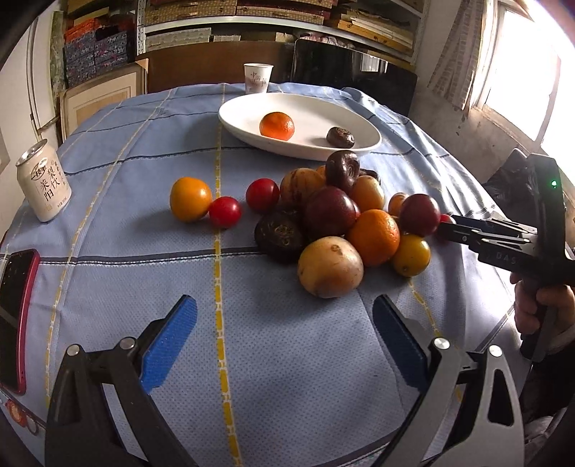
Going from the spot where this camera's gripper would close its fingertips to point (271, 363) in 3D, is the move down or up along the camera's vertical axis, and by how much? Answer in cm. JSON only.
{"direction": "down", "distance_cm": 4.1}

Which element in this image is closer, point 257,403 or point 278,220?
point 257,403

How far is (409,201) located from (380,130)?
334 millimetres

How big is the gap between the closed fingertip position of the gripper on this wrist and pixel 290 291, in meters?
0.025

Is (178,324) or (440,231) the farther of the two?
(440,231)

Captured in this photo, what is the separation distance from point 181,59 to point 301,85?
0.881 metres

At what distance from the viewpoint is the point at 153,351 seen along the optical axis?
6.2 centimetres

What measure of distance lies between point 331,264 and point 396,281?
7.7 centimetres

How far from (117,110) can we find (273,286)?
1.987 feet

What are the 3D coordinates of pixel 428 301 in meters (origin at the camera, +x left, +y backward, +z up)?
(-0.125, -0.156, -0.056)

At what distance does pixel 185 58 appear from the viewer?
85.6 centimetres

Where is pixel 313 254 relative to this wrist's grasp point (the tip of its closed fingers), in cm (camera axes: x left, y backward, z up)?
(-1.9, -1.3, 2.3)

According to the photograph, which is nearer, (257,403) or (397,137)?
(257,403)

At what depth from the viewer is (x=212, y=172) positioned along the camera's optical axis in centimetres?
23.5

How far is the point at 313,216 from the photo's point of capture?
16.0 centimetres

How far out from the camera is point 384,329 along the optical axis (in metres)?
0.089

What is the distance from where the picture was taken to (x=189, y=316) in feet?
0.330

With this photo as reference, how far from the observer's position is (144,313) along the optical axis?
12.5 cm

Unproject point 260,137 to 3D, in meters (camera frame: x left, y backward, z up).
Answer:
(0.027, -0.228, 0.111)

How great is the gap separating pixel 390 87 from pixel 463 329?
164.8 cm

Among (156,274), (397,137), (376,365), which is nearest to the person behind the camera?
(376,365)

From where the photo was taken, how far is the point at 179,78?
93.2 cm

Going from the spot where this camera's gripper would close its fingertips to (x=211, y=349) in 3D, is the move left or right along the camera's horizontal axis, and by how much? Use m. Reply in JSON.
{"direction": "left", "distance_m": 0.044}

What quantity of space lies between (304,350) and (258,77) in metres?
0.550

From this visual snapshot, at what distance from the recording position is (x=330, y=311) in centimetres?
14.6

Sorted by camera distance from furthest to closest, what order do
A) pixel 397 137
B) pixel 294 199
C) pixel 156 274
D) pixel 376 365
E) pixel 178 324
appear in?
pixel 397 137, pixel 294 199, pixel 156 274, pixel 376 365, pixel 178 324

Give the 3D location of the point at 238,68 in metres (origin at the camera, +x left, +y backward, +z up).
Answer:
(0.271, -1.001, 0.992)
